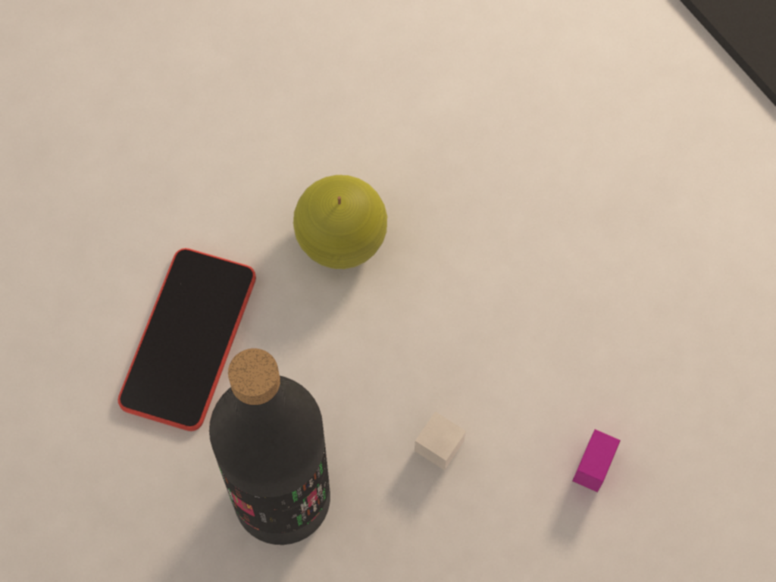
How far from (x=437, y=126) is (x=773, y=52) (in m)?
0.304

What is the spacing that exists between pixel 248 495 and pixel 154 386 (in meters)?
0.205

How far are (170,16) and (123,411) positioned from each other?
369mm

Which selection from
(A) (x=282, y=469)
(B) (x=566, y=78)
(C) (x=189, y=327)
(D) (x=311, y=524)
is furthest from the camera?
(B) (x=566, y=78)

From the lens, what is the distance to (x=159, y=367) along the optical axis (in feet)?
3.880

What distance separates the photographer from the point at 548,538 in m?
1.142

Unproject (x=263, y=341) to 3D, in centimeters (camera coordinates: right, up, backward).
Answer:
(-10.2, -4.1, -120.1)

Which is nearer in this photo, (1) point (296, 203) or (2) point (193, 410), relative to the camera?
(2) point (193, 410)

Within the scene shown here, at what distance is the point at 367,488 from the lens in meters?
1.155

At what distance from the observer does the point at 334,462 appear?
1163 mm

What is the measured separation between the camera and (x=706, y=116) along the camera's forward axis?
4.209ft

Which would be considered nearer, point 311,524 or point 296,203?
point 311,524

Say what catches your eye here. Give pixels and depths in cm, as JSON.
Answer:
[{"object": "bottle", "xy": [270, 451], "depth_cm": 94.3}, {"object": "phone", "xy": [187, 339], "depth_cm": 119.2}]

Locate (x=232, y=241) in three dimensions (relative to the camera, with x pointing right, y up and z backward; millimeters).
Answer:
(-131, 42, -1234)

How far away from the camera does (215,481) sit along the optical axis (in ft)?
3.793

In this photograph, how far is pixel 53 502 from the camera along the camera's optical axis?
45.22 inches

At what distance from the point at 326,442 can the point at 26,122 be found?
1.277 feet

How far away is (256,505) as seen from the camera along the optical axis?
102.4 cm
